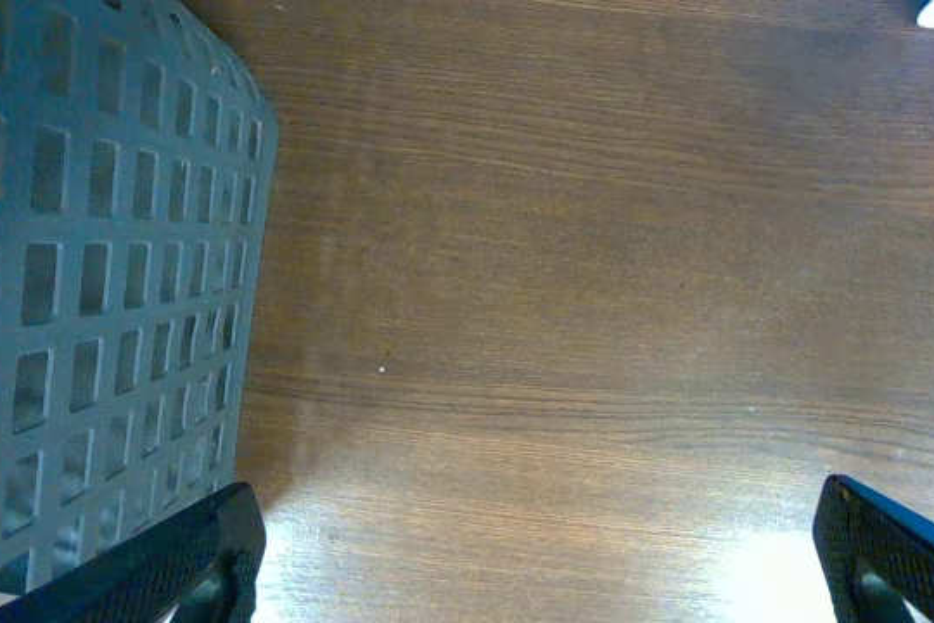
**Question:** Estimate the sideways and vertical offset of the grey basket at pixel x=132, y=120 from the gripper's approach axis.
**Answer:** left: 15.8 cm and up: 4.5 cm

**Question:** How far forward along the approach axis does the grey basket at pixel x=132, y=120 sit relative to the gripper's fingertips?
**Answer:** roughly 15.4 cm

